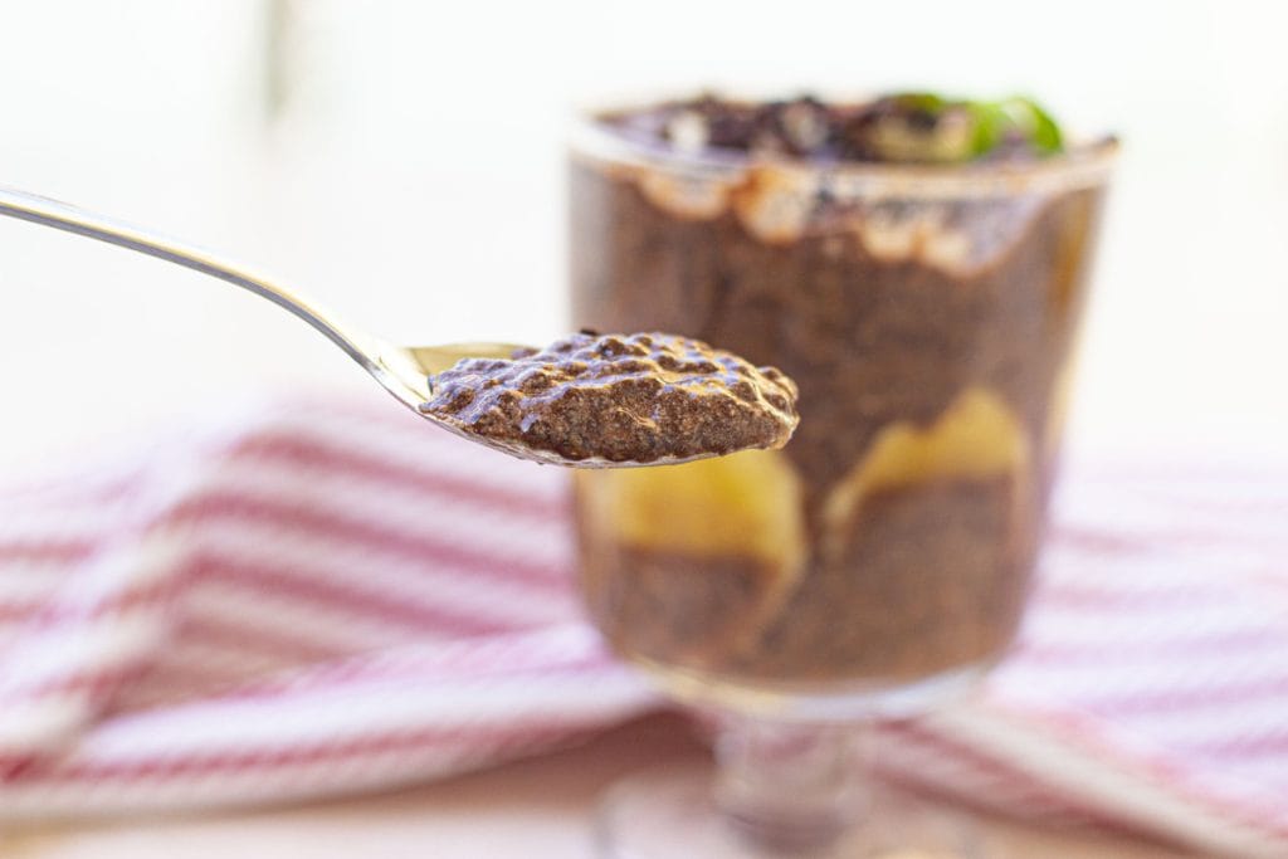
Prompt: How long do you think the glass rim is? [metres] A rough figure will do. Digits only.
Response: 0.08

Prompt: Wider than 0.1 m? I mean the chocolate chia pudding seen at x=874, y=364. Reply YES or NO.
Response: NO.

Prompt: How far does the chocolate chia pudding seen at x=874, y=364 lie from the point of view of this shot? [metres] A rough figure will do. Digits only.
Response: 0.37

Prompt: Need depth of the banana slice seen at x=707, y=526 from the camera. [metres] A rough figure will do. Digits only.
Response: 0.38

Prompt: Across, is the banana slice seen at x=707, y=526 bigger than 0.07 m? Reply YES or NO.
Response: NO.

